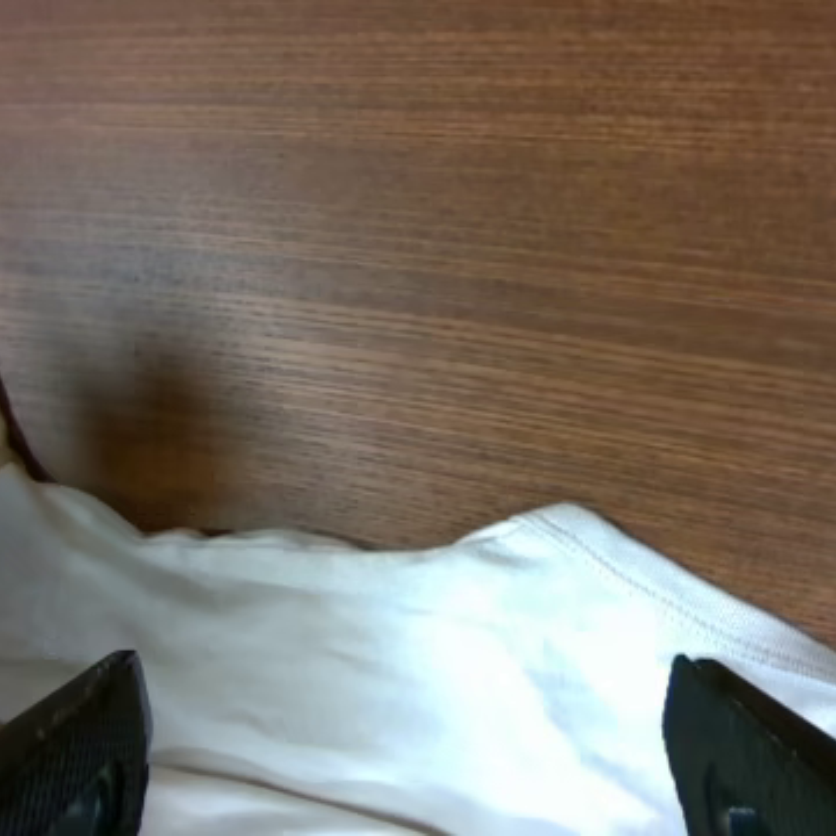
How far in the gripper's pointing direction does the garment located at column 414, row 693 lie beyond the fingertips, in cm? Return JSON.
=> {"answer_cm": 8.6}
